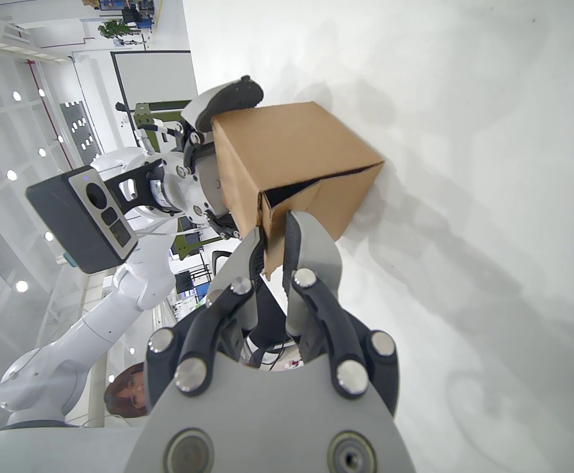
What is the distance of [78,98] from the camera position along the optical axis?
464.3cm

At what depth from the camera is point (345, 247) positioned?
0.19m

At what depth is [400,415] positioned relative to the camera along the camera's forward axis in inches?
7.36

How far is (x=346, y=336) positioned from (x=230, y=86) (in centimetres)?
14.1

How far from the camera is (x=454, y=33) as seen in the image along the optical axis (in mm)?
80

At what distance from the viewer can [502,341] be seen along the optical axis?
0.10 meters

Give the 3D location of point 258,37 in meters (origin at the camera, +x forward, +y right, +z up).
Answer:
(0.212, -0.026, 0.192)

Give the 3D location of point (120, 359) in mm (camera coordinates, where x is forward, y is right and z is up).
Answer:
(4017, -3280, -2771)

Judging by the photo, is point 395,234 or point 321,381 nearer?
point 321,381

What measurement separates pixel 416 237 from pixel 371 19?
12.6cm

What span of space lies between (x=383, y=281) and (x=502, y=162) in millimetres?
108

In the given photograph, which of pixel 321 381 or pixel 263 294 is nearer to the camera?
pixel 321 381

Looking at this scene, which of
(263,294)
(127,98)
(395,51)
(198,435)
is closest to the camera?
(198,435)

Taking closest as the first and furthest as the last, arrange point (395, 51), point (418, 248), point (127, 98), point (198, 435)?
point (198, 435), point (395, 51), point (418, 248), point (127, 98)

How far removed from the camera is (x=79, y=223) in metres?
0.12

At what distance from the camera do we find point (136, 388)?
0.78m

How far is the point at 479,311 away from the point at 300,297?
0.330ft

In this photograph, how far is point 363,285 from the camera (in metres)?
0.19

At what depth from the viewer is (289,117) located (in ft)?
0.47

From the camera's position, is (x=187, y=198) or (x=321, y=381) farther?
(x=187, y=198)

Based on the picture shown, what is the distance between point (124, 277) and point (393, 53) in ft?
1.76

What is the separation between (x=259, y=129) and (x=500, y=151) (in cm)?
11.9

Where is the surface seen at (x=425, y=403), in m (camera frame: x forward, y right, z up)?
(0.154, 0.113, -0.144)
